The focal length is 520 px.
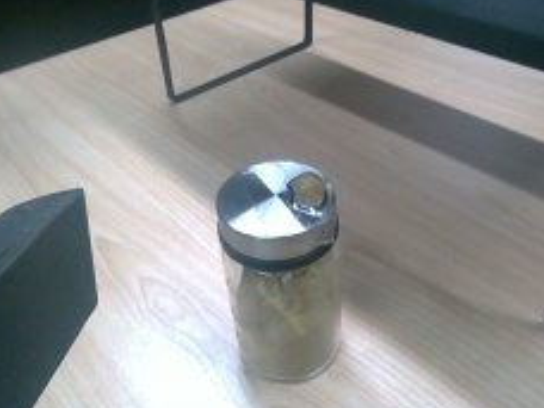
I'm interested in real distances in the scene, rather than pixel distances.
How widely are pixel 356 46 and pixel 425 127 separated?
255mm

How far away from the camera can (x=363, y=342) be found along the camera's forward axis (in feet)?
1.23

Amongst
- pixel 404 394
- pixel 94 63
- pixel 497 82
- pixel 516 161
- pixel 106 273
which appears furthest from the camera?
pixel 94 63

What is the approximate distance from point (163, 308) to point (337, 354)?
0.14m

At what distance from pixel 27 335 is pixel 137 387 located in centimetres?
31.2

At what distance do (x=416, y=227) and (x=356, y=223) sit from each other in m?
0.05

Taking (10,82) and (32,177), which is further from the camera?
(10,82)

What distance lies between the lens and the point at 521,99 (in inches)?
24.98

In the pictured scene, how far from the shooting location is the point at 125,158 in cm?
58.6

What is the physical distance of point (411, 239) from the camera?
45.2 cm

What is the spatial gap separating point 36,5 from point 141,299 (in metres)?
0.74

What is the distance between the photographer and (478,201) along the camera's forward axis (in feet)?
1.59

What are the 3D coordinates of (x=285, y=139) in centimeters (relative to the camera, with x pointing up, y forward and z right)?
(7.4, 59.4, 1.6)

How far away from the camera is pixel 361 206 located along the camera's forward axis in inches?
19.34

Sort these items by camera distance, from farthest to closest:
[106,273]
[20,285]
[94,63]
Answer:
1. [94,63]
2. [106,273]
3. [20,285]

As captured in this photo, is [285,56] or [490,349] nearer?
[490,349]

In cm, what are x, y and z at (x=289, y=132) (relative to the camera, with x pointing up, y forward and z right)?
(8.4, 60.6, 2.2)

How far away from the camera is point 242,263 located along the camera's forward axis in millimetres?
302

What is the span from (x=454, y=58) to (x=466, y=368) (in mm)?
522

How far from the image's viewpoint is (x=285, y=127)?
0.62 m

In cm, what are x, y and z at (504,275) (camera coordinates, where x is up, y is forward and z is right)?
(-5.7, 41.1, 18.6)

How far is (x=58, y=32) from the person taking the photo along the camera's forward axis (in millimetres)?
975

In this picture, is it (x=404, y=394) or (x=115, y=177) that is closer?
(x=404, y=394)
